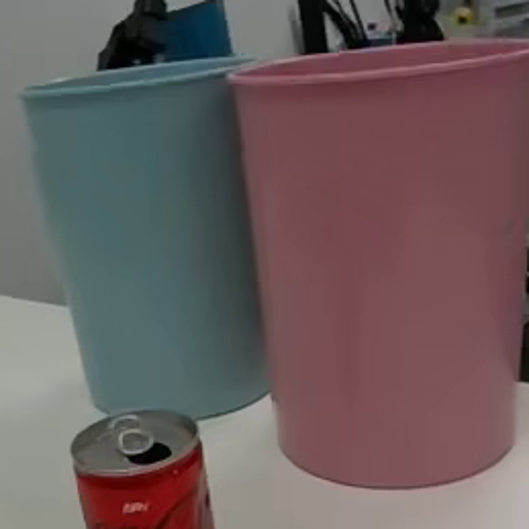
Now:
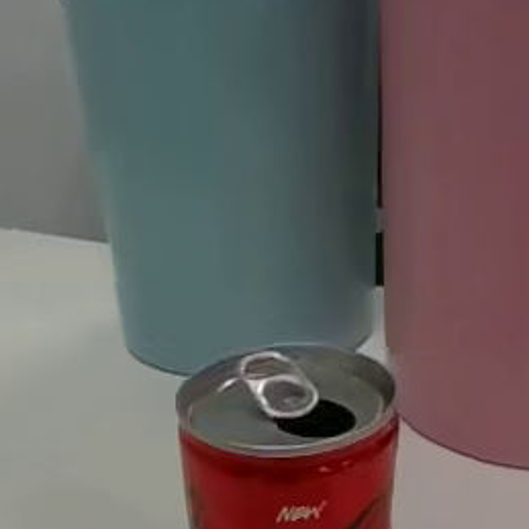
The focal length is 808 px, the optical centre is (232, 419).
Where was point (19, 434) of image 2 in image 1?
[2, 465]
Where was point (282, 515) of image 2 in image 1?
[125, 509]
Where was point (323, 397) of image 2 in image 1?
[156, 440]
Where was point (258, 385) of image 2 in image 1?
[119, 435]
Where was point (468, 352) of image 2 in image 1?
[313, 401]
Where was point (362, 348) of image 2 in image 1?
[267, 394]
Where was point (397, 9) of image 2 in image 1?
[247, 169]
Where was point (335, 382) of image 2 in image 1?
[166, 431]
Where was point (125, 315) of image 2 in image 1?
[86, 373]
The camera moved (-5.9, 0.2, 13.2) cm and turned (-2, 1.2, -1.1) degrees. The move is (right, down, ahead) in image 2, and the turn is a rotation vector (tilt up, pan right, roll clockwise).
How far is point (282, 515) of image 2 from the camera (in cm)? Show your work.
In image 1: (125, 509)
Lens distortion: small
With the camera's turn undone = (125, 509) rotated by (2, -1.2, 1.1) degrees = (107, 479)
Shift in x = 107 - 282 = -175 px
Pixels from centre = 107 - 232 = -125 px
Depth = (focal length * move right - pixels from centre * move ahead) / shift = (808 * (-5.9) - (-125) * 13.2) / (-175) = (-4767.2 - (-1650)) / (-175) = -3117.2 / (-175) = 17.8 cm
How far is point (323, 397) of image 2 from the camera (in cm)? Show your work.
In image 1: (156, 440)
Lens distortion: small
With the camera's turn undone = (156, 440) rotated by (2, -1.2, 1.1) degrees = (139, 410)
Shift in x = 139 - 323 = -184 px
Pixels from centre = 139 - 232 = -93 px
Depth = (focal length * move right - pixels from centre * move ahead) / shift = (808 * (-5.9) - (-93) * 13.2) / (-184) = (-4767.2 - (-1227.6)) / (-184) = -3539.6 / (-184) = 19.2 cm
